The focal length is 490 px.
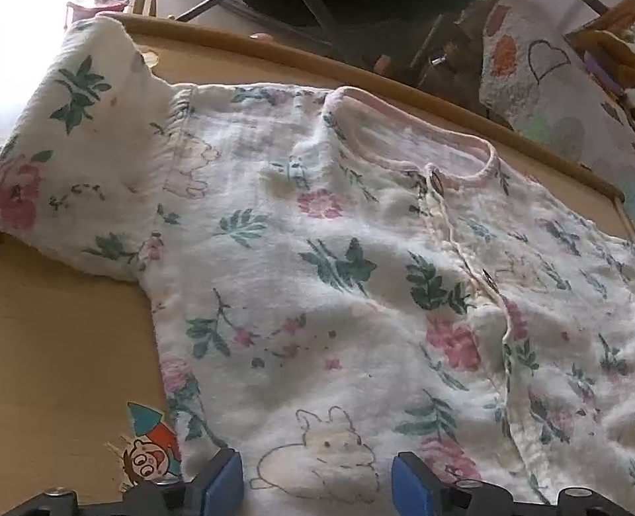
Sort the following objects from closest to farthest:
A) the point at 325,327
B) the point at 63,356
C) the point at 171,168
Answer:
1. the point at 63,356
2. the point at 325,327
3. the point at 171,168

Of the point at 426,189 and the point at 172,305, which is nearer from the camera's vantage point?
the point at 172,305

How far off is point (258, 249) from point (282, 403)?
67 mm

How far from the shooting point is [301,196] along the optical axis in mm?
242

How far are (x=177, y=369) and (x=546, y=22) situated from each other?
1326mm

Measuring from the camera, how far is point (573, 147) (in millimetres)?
911

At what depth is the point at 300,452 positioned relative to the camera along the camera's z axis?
0.511 ft

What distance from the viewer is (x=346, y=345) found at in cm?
19.0

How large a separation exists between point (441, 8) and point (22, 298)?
0.837 m

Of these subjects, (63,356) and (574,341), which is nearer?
(63,356)

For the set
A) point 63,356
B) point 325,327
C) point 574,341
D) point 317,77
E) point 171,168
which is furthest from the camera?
point 317,77

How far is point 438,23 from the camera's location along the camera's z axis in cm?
129.5

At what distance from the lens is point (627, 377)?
26.6 cm

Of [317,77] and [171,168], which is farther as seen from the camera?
[317,77]

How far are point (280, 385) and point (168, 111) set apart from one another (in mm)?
165

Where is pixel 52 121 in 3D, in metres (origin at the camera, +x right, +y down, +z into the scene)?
(-0.106, -0.060, 0.176)

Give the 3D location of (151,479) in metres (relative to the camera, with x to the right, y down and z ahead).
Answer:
(-0.057, 0.073, 0.148)

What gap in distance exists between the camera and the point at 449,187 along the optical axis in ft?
1.011

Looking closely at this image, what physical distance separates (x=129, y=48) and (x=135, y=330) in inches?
5.45

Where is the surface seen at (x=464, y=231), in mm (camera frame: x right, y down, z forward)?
(86, -17, 282)

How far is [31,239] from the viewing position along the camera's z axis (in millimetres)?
172

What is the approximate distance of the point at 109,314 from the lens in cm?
18.1

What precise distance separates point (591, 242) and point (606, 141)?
26.00 inches
